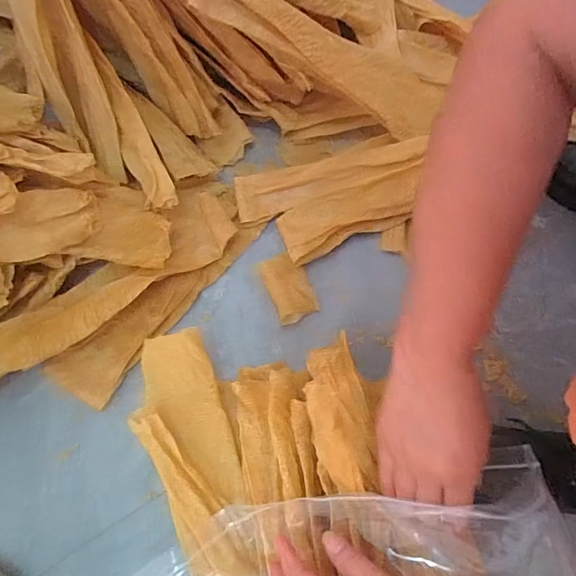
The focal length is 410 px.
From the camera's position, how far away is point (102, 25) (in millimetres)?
552

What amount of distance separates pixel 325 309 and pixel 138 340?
231 millimetres

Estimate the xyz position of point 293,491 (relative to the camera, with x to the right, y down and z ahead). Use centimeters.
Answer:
(0.5, 18.8, 38.0)

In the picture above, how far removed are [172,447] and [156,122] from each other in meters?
0.420

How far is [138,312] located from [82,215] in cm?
12.8

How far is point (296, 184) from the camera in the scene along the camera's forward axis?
0.564 m

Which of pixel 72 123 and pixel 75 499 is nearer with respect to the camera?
pixel 75 499

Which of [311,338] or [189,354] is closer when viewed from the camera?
[189,354]

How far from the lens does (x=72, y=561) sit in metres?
0.418

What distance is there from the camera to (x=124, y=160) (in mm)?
539

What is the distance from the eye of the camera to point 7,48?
563 mm

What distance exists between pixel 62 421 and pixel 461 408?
41.8cm

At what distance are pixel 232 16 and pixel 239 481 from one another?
1.635 ft

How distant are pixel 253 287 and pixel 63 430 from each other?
0.896 feet

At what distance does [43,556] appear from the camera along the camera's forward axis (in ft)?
1.374

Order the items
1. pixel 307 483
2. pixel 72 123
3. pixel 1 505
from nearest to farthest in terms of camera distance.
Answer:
pixel 307 483, pixel 1 505, pixel 72 123

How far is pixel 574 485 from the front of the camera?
1.240 feet

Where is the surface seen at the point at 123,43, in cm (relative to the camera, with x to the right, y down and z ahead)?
(-22.2, -33.0, 55.6)

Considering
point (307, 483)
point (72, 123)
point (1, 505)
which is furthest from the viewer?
point (72, 123)

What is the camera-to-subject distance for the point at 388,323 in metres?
0.527

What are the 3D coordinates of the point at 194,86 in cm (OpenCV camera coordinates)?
(-12.5, -26.9, 54.8)

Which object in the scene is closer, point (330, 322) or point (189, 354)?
point (189, 354)

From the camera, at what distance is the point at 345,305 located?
0.535 m
